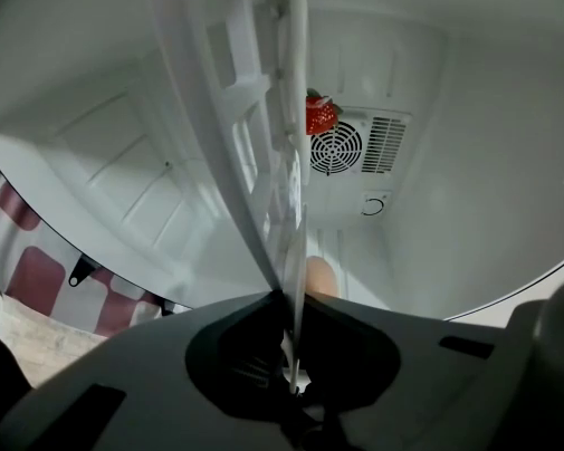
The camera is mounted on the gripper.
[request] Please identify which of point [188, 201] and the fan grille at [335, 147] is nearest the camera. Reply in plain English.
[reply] Between point [188, 201] and the fan grille at [335, 147], the lens is nearest to the fan grille at [335, 147].
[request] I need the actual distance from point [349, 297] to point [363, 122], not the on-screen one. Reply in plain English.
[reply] The Euclidean distance from point [349, 297] to point [363, 122] measures 255 mm.
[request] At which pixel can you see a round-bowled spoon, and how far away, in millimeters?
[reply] I can't spot any round-bowled spoon.
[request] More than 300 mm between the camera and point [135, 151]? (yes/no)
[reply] No
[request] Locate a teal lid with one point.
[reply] I don't see the teal lid anywhere in the frame.
